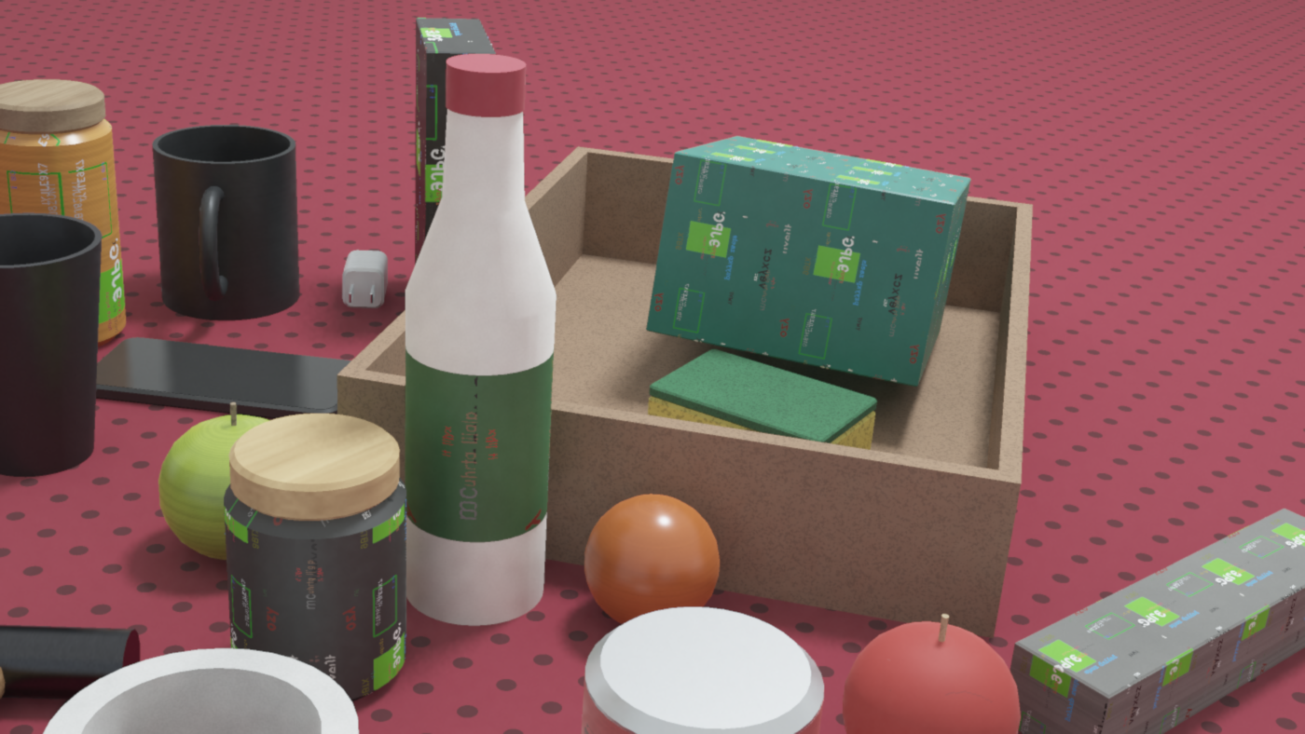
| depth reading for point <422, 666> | 64cm |
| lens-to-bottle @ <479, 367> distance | 62cm |
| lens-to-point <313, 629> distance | 59cm |
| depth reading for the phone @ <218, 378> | 85cm |
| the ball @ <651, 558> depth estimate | 64cm |
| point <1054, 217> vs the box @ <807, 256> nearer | The box @ <807, 256> |
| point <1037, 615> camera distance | 70cm |
